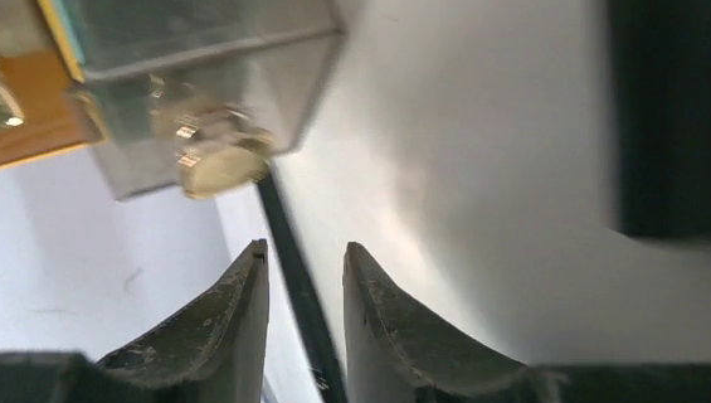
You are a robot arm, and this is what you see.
In this picture, how far from the camera is the spot at (x=95, y=242)? -> Measured from the camera, the spot at (x=95, y=242) is 59.9 cm away.
In this picture, how far from the camera is the spot at (x=161, y=247)? -> Measured from the camera, the spot at (x=161, y=247) is 63.6 cm away.
In this picture, how far from the camera is the spot at (x=595, y=218)? -> Measured from the camera, the spot at (x=595, y=218) is 8.5 cm away.
In this picture, how far from the camera is the spot at (x=560, y=291)? -> Measured from the camera, the spot at (x=560, y=291) is 9.7 cm away.
In this picture, how far from the camera is the spot at (x=441, y=362)? -> Measured from the camera, the spot at (x=441, y=362) is 7.4 cm away.
In this picture, how far from the camera is the spot at (x=477, y=365)? -> Measured from the camera, the spot at (x=477, y=365) is 7.3 cm away.
Could you tell me how far apart the spot at (x=560, y=291) and the spot at (x=95, y=242) really are? -> A straight line from the spot at (x=560, y=291) to the spot at (x=95, y=242) would be 60.3 cm long.
What's the spatial distance between the spot at (x=595, y=218) and the spot at (x=161, y=247)? -> Going straight from the spot at (x=595, y=218) to the spot at (x=161, y=247) covers 61.6 cm.
